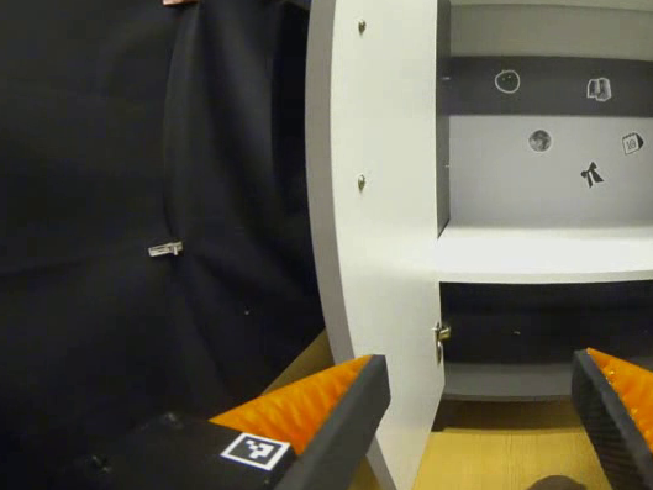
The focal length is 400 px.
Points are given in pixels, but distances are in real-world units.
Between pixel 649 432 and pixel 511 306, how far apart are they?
2.126 feet

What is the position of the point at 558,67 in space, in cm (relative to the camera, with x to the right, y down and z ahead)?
(38.3, -34.7, 52.4)

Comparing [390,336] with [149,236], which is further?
[149,236]

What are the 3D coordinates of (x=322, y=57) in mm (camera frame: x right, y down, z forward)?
(-8, -102, 176)

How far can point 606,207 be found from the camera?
1.857 feet

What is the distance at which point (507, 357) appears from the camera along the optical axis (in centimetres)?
52.1

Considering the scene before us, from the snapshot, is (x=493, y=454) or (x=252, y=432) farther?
(x=493, y=454)

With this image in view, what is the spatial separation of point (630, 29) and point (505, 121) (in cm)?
31.9

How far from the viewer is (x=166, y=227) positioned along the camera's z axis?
3.281 feet

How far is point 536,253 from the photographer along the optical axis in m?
0.454

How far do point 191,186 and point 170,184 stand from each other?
6.1cm

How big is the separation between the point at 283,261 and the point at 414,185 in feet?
2.563

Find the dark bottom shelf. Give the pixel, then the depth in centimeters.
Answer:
[557, 330], 55.6 centimeters

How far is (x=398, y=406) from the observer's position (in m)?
0.303

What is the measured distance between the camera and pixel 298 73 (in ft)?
3.100

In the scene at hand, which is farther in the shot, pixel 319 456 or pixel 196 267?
pixel 196 267

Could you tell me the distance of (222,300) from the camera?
108.9cm

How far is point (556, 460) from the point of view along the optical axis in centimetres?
41.4
